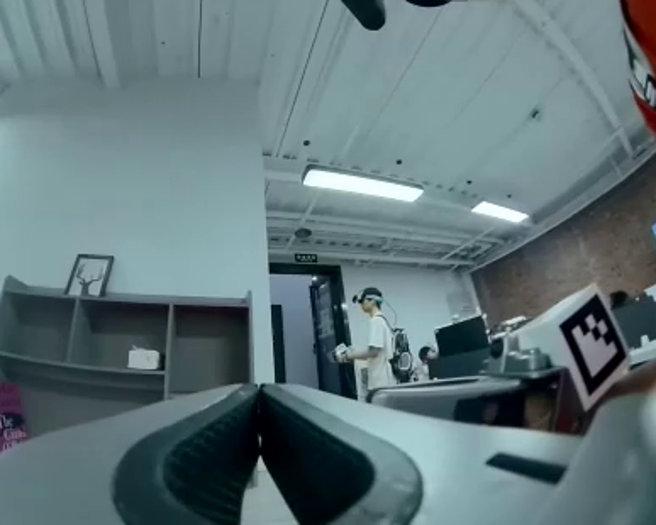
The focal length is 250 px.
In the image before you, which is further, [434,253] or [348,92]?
[434,253]

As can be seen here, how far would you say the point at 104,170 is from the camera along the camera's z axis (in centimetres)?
84.5

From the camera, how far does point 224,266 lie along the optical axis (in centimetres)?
91.9

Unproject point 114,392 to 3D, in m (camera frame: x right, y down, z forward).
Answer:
(-0.655, 0.441, 0.582)

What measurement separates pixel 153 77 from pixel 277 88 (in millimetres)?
900

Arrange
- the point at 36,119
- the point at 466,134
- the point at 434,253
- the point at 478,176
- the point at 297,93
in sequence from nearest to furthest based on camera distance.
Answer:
the point at 36,119, the point at 297,93, the point at 466,134, the point at 478,176, the point at 434,253

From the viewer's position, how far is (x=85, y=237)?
710 mm

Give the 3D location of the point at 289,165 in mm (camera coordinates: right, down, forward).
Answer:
(-330, -899, 2239)

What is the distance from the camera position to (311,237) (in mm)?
3419

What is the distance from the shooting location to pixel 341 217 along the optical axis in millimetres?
3096

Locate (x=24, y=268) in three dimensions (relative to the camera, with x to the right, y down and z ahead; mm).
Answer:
(-1155, 38, 545)

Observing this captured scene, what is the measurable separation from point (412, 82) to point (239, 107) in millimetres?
1334

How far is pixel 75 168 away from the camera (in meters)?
0.781

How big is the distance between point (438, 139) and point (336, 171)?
1142 millimetres

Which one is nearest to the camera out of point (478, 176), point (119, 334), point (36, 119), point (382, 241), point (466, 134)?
point (119, 334)

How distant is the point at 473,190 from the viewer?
306.0cm

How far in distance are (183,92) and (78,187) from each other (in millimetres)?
940

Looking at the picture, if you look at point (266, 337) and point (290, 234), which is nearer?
point (266, 337)

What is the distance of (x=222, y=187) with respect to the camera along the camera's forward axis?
41.92 inches

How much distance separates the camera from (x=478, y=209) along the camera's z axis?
2.777 metres

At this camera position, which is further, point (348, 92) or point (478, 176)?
point (478, 176)

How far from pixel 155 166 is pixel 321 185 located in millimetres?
1309

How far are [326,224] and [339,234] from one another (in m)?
0.449
